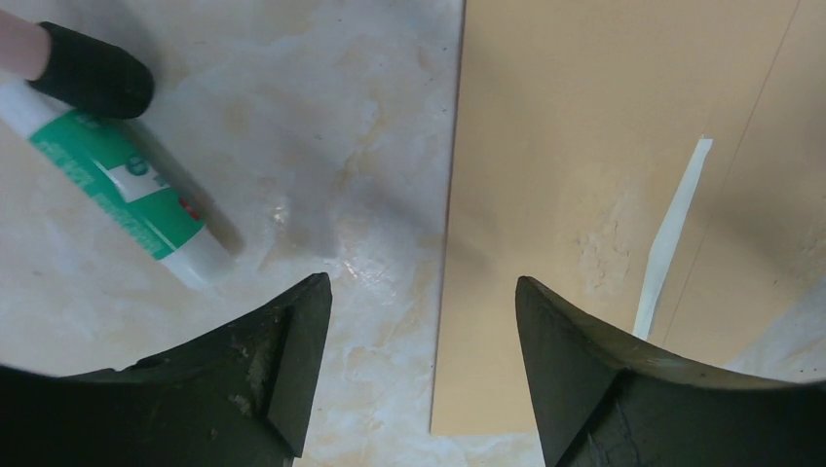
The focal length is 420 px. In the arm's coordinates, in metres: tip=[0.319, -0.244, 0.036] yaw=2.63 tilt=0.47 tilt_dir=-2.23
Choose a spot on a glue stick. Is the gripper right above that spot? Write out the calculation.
Glue stick: at (81, 143)
Going straight down, the gripper lands at: (416, 262)
Gap right in the picture: about -0.097 m
Gap up in the picture: about 0.053 m
Picture right, in the arm's axes = (cos(yaw), sin(yaw)) = (cos(2.63), sin(2.63)) = (-0.872, 0.490)
Picture up, in the arm's axes = (-sin(yaw), cos(yaw)) = (-0.490, -0.872)
Move = gap right * picture right + gap up * picture up = -0.097 * (-0.872, 0.490) + 0.053 * (-0.490, -0.872) = (0.059, -0.094) m
Target = tip + move = (0.319, -0.244) + (0.059, -0.094) = (0.378, -0.338) m
Distance to move = sqrt(0.059^2 + (-0.094)^2) = 0.111 m
Lined up (within 0.02 m)? 0.111 >= 0.02, so no
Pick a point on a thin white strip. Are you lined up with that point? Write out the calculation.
Thin white strip: at (663, 247)
Going straight down, the gripper lands at: (416, 262)
Gap right in the picture: about 0.105 m
Gap up in the picture: about 0.003 m
Picture right, in the arm's axes = (cos(yaw), sin(yaw)) = (cos(2.63), sin(2.63)) = (-0.872, 0.490)
Picture up, in the arm's axes = (-sin(yaw), cos(yaw)) = (-0.490, -0.872)
Move = gap right * picture right + gap up * picture up = 0.105 * (-0.872, 0.490) + 0.003 * (-0.490, -0.872) = (-0.093, 0.049) m
Target = tip + move = (0.319, -0.244) + (-0.093, 0.049) = (0.226, -0.195) m
Distance to move = sqrt((-0.093)^2 + 0.049^2) = 0.105 m
Lined up (within 0.02 m)? 0.105 >= 0.02, so no
